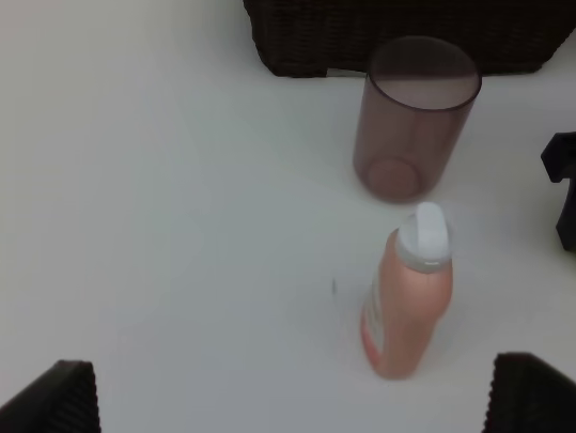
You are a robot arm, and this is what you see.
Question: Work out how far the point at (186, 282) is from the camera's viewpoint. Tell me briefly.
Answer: The distance from the camera to the point at (186, 282) is 0.422 m.

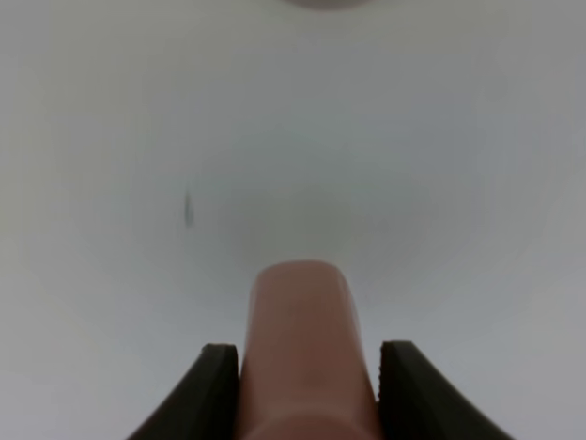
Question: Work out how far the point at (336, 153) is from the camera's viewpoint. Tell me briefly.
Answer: The distance from the camera to the point at (336, 153) is 0.196 m.

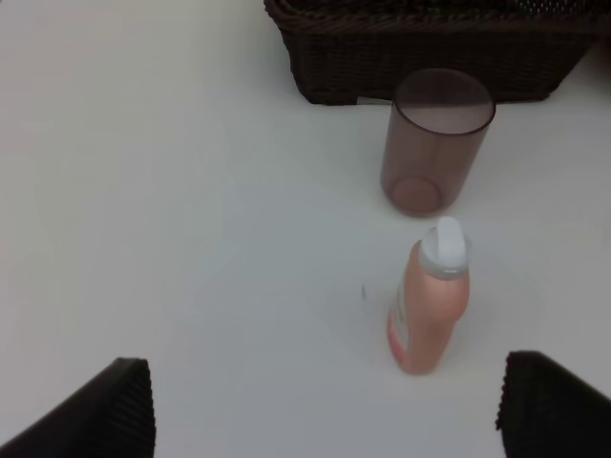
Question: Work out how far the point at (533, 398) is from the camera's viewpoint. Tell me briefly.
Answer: The distance from the camera to the point at (533, 398) is 0.107 m.

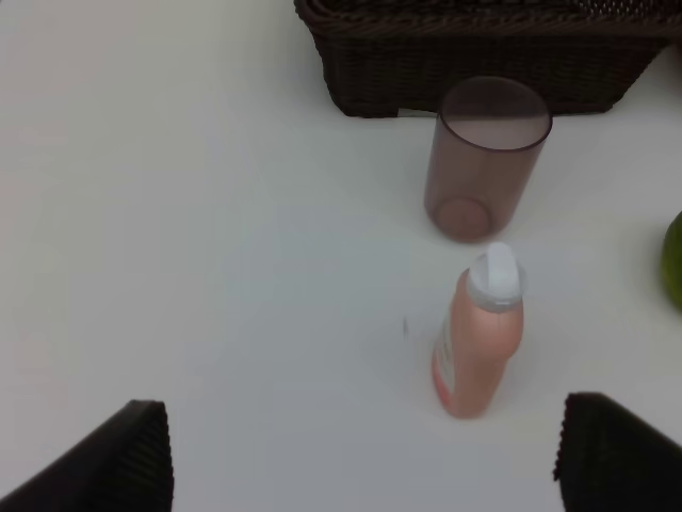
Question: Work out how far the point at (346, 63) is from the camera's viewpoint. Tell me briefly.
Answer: The distance from the camera to the point at (346, 63) is 0.473 m.

